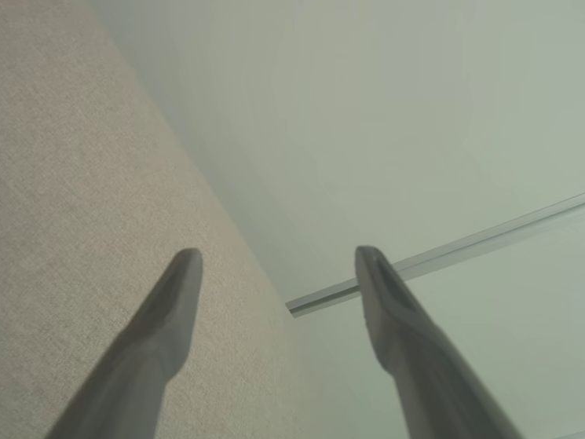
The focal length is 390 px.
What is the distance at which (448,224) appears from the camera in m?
0.911

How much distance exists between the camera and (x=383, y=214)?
89.0 centimetres

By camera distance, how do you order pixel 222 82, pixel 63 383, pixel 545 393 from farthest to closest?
1. pixel 545 393
2. pixel 222 82
3. pixel 63 383

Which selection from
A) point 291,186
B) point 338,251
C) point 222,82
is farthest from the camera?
point 338,251

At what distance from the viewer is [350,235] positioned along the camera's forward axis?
91.4 centimetres

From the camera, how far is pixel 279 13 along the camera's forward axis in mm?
680

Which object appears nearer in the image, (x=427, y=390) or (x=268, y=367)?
(x=427, y=390)

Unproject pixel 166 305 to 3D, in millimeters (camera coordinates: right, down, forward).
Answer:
(-28, 19, 84)

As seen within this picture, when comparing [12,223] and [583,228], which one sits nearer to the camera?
[12,223]

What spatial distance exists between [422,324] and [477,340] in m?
1.183

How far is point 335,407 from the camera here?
68.5 cm

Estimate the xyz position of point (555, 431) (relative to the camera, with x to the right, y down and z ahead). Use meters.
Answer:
(0.949, 0.765, 1.344)

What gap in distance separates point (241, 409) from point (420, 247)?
0.708 meters

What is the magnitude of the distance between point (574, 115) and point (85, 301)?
92.5 cm

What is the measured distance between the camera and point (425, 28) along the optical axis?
69.8cm

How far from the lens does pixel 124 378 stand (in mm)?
66

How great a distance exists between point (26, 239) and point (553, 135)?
92.9cm

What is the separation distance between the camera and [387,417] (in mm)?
1272

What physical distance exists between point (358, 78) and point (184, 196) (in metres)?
0.475

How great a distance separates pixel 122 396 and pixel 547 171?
0.987 meters

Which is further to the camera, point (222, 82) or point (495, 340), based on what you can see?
point (495, 340)

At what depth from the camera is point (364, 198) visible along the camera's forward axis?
0.867 m

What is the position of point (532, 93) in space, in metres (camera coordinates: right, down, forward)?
(0.468, -0.245, 0.756)
